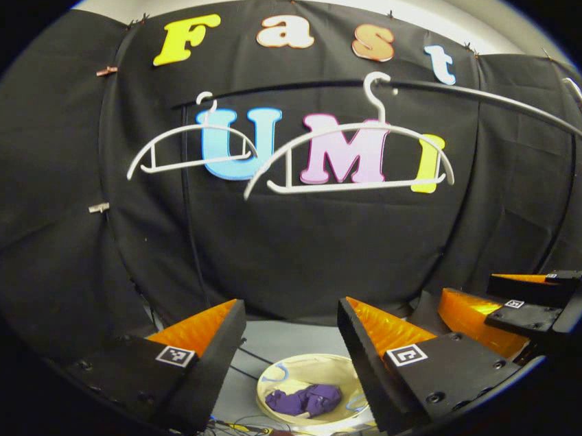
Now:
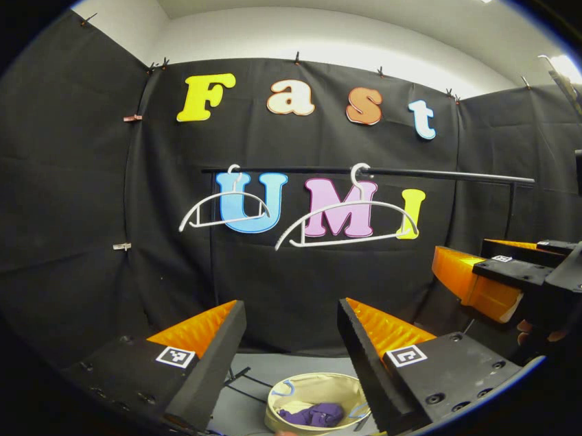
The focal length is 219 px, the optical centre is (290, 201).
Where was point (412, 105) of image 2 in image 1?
[428, 48]
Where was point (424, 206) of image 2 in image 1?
[443, 155]
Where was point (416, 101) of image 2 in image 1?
[432, 46]
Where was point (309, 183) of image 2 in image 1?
[308, 119]
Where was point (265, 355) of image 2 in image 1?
[261, 323]
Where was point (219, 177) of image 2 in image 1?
[200, 117]
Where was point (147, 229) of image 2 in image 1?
[125, 185]
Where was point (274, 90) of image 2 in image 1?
[266, 25]
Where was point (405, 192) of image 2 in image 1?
[422, 139]
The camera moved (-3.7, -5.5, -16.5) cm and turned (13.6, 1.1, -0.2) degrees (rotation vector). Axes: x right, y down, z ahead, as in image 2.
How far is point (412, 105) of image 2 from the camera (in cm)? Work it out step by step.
Match in image 1: (428, 48)
Lens distortion: too large to triangulate
Depth by eye ≈ 101.9 cm
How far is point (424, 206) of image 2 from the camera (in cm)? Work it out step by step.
Match in image 1: (443, 155)
Lens distortion: too large to triangulate
Depth by eye ≈ 98.8 cm
